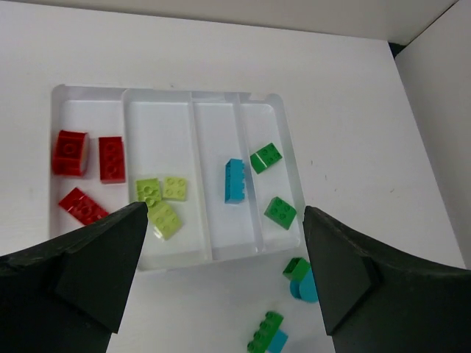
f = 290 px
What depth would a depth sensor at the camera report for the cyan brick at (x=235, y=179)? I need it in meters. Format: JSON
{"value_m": 0.434}
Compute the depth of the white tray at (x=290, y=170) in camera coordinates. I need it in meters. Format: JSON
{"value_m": 0.495}
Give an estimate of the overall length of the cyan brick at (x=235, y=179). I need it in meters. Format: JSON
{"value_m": 0.068}
